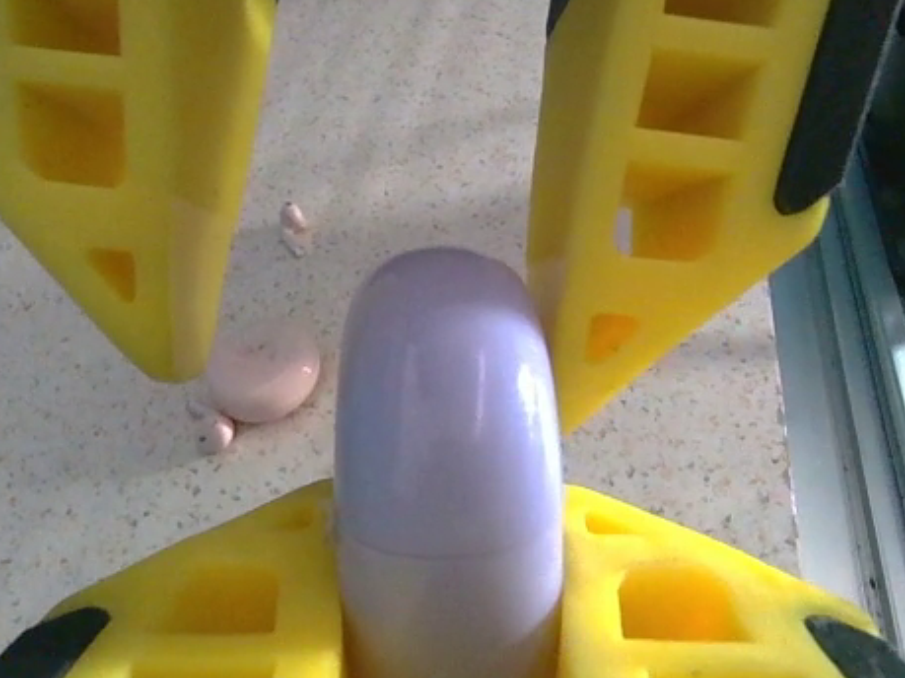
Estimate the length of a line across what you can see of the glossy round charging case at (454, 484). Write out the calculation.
Real span ≈ 1.9 cm
Endpoints: (334, 484), (562, 484)
Span in the image = 562 − 334 = 228 px
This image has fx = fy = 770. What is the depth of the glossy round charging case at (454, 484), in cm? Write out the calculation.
Depth = focal length × real span / span in the image = 770 × 1.9 / 228 = 6.4 cm
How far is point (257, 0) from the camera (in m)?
0.105
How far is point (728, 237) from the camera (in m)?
0.077
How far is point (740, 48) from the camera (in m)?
0.071
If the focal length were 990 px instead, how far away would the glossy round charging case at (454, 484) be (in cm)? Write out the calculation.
Depth = focal length × real span / span in the image = 990 × 1.9 / 228 = 8.2 cm
